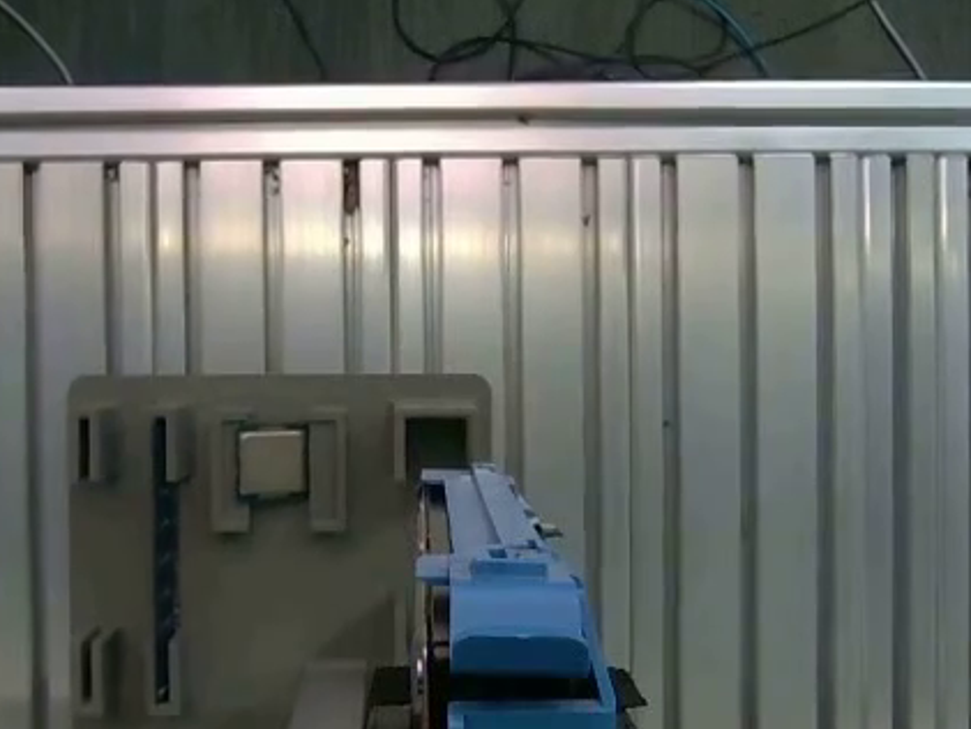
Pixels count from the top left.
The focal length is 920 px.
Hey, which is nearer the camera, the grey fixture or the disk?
When the grey fixture and the disk are compared by distance to the camera, the closer is the disk.

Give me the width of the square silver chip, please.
The square silver chip measures 1.3 inches across.

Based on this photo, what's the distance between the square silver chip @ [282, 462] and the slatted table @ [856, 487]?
The 3D distance between the square silver chip and the slatted table comes to 11.5 inches.

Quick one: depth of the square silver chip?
The camera sees the square silver chip at a depth of 17.5 inches.

